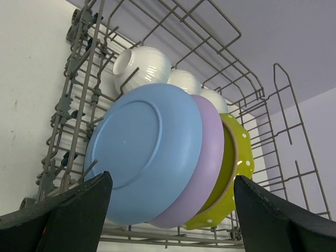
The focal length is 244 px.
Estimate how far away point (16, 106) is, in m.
0.354
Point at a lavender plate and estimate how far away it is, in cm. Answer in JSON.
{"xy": [209, 155], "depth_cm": 27.4}
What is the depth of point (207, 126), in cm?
28.5
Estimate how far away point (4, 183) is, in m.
0.315
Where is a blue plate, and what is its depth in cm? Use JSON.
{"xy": [142, 152], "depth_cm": 28.1}
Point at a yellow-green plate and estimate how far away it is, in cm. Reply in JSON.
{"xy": [240, 155], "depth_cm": 32.4}
